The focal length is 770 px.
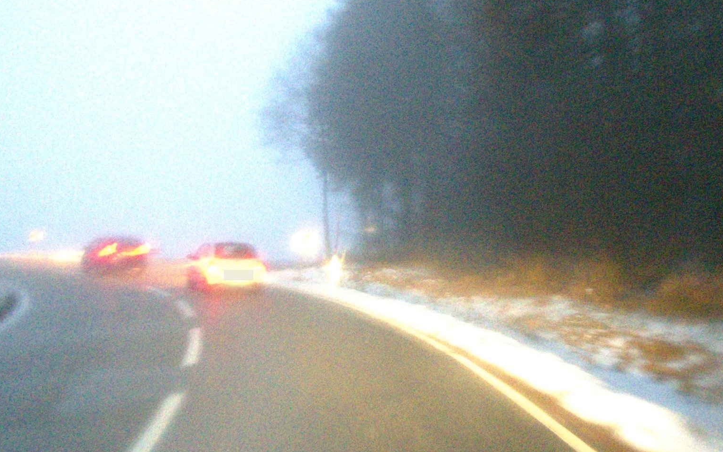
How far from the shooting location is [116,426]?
21.8 feet

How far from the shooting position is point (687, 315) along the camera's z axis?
41.5ft

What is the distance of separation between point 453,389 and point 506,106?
15.5m

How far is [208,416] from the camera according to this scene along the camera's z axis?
267 inches

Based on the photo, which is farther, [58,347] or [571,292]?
[571,292]

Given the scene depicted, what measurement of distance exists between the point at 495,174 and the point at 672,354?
15268 mm

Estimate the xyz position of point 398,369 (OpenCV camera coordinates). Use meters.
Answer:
(0.43, 1.59, 8.89)

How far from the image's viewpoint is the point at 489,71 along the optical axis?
959 inches

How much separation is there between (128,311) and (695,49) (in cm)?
1287

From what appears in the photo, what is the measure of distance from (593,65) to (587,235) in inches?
192

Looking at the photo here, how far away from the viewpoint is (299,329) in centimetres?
1284

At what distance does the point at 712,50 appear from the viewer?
14.5 m

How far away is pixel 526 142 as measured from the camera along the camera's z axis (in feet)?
67.0

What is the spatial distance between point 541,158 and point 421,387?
515 inches

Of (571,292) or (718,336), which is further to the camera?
(571,292)

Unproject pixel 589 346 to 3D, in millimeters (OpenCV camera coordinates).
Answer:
(3678, 1853, 12147)

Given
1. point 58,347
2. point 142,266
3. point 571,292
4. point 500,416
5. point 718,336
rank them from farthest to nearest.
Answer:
point 142,266 → point 571,292 → point 58,347 → point 718,336 → point 500,416

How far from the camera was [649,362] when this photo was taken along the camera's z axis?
34.1 feet

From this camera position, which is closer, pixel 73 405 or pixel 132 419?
pixel 132 419

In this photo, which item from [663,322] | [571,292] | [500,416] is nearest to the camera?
[500,416]

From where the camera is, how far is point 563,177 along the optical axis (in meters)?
20.4

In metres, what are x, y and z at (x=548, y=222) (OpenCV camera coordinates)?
(4.86, -0.08, 19.76)

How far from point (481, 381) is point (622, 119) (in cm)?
1036
